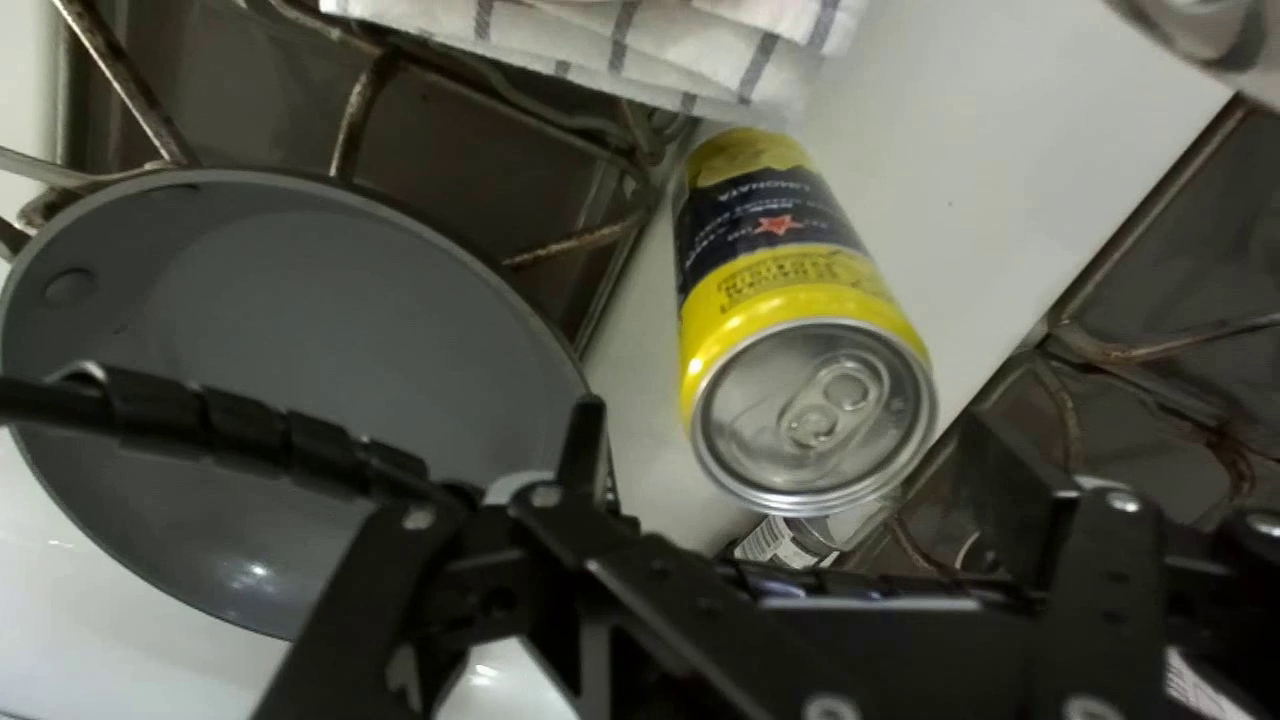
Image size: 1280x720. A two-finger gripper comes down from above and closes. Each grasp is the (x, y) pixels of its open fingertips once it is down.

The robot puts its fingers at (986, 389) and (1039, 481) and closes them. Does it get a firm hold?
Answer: No

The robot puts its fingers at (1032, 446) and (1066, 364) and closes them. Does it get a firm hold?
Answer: Yes

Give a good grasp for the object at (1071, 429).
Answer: [[1022, 408], [1091, 406]]

